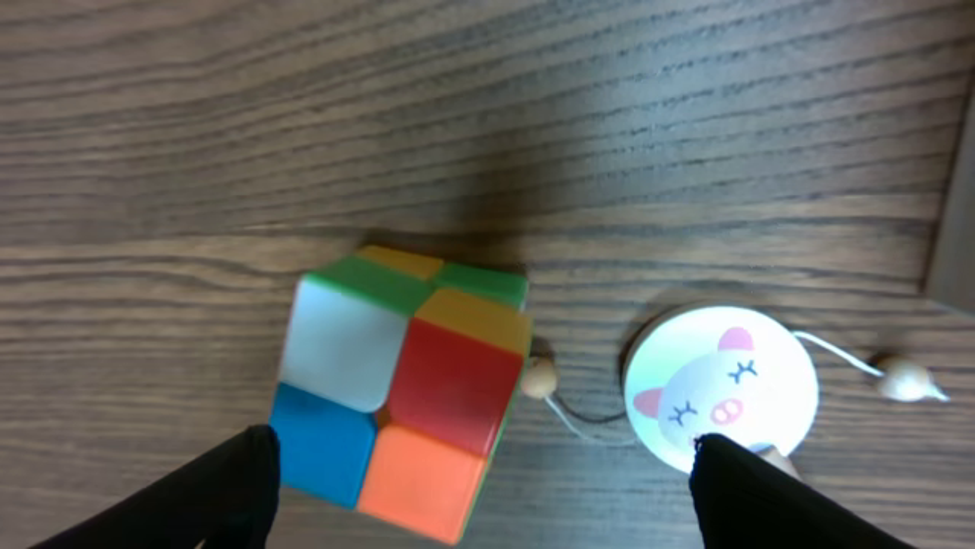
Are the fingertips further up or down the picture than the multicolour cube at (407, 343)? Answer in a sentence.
The fingertips are further down in the picture.
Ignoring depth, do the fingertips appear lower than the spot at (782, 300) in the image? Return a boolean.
True.
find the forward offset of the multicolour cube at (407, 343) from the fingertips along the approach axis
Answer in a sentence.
Counting only the direction the gripper points, the multicolour cube at (407, 343) is ahead of the jaw tips by 0.013 m.
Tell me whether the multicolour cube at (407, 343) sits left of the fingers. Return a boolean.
true
